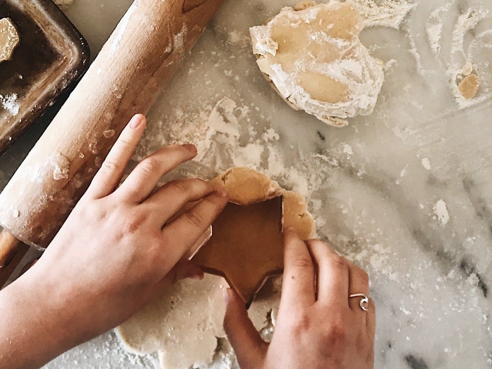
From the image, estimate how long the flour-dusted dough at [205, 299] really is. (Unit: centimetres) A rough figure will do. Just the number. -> 15
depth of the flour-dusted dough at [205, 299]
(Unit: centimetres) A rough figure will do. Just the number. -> 69
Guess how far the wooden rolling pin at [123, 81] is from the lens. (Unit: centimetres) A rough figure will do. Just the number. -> 64
